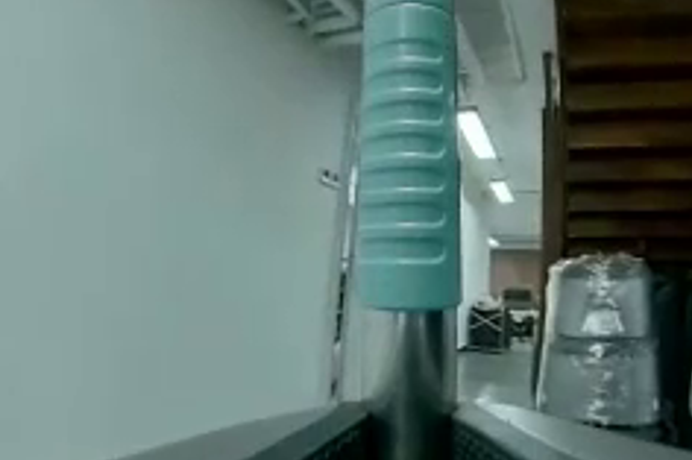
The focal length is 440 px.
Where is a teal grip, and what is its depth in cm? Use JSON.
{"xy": [406, 153], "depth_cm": 9.7}
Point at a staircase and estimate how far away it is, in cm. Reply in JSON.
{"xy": [667, 74], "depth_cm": 214.1}
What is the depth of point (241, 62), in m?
1.849
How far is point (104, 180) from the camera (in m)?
1.224
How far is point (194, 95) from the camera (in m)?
1.591
